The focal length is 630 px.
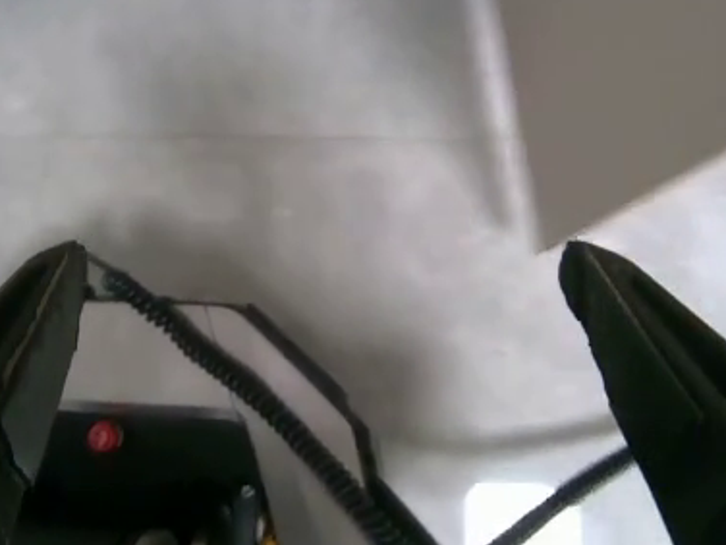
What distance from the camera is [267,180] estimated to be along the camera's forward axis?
31.25 inches

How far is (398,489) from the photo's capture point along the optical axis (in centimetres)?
74.9

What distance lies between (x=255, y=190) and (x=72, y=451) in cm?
39.5

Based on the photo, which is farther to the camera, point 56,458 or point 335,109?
point 335,109

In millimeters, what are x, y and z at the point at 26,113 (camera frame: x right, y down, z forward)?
(-463, -220, 811)

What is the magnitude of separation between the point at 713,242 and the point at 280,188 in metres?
0.502

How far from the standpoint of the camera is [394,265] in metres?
0.776

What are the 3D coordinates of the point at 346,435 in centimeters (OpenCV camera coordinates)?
(-1.5, 13.4, 52.2)

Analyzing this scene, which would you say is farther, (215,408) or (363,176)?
(363,176)

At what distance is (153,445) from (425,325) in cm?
36.4

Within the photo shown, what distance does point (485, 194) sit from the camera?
781mm

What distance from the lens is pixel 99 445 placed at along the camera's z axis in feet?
1.689

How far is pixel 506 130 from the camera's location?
785 mm

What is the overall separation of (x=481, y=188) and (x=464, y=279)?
11.2cm

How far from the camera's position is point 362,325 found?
77.1 centimetres

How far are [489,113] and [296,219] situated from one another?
26.8 centimetres

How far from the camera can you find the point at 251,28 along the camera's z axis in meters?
0.813

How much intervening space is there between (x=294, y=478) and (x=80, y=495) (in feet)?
0.622

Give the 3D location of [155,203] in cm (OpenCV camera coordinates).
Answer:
(-27.2, -9.0, 79.6)

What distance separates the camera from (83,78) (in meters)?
0.814

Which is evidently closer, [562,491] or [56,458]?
[56,458]
